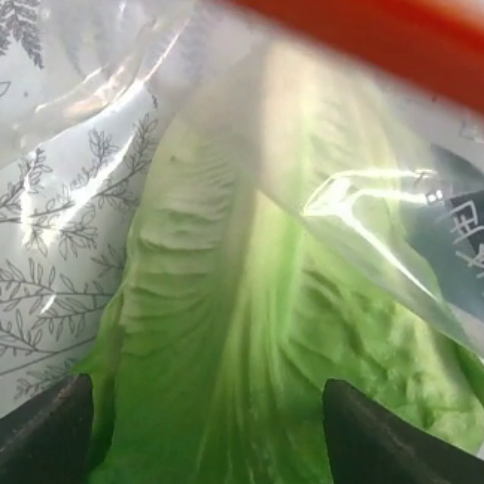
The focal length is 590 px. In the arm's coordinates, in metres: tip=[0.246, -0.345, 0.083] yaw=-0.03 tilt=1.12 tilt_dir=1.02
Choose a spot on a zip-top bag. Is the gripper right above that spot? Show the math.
Zip-top bag: at (462, 271)
Going straight down, the gripper lands at: (206, 391)
Offset right in the image: about 0.076 m
Offset up in the image: about 0.035 m
Image right, in the arm's axes = (cos(yaw), sin(yaw)) = (cos(-0.03), sin(-0.03)) = (1.000, -0.030)
Image up, in the arm's axes = (-sin(yaw), cos(yaw)) = (0.030, 1.000)
Move = offset right * image right + offset up * image up = 0.076 * (1.000, -0.030) + 0.035 * (0.030, 1.000) = (0.077, 0.033) m
Goal = tip + move = (0.246, -0.345) + (0.077, 0.033) = (0.323, -0.312) m
Length of the move = sqrt(0.077^2 + 0.033^2) = 0.084 m
Lined up (within 0.02 m)? 0.084 >= 0.02, so no
